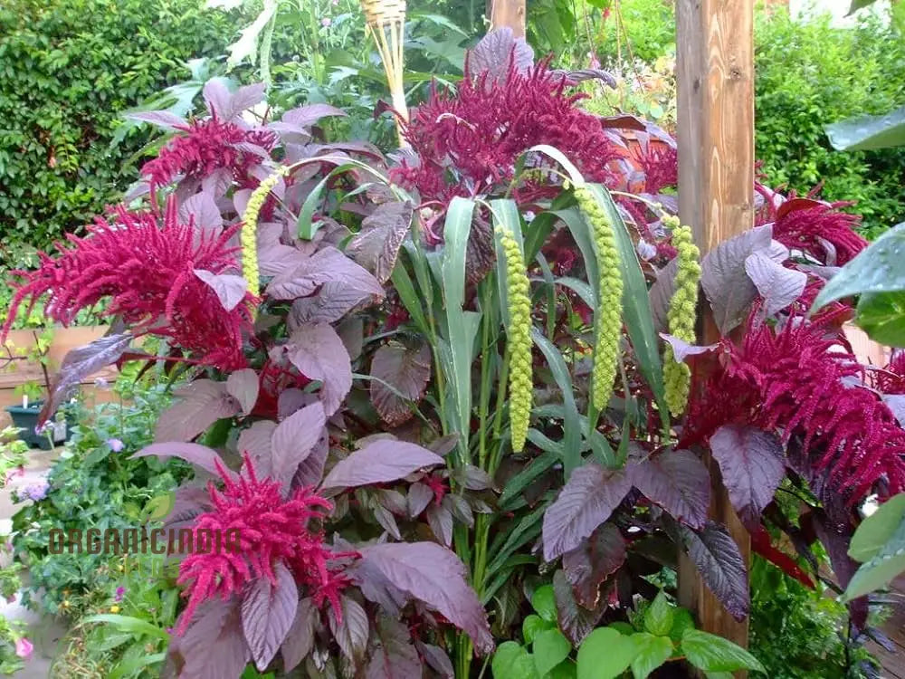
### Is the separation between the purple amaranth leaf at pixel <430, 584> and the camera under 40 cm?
Nope.

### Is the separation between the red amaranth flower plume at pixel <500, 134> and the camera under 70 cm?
Nope.

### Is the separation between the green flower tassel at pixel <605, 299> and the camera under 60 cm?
Nope.

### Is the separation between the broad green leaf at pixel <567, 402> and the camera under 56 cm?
Nope.

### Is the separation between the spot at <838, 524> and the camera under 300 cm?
Yep.

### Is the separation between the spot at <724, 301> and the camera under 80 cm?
Nope.

